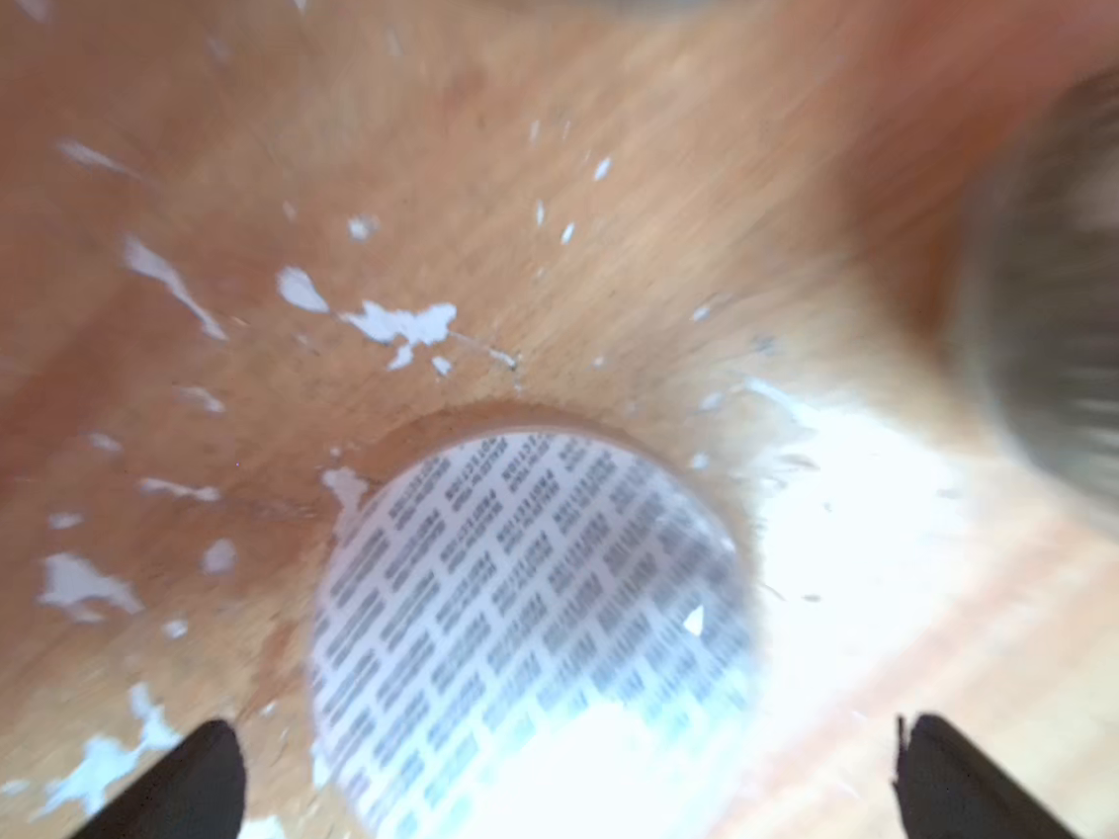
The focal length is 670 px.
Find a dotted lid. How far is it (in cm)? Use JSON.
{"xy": [528, 624], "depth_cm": 12.3}
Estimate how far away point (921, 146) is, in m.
0.123
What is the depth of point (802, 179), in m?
0.124
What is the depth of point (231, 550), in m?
0.130
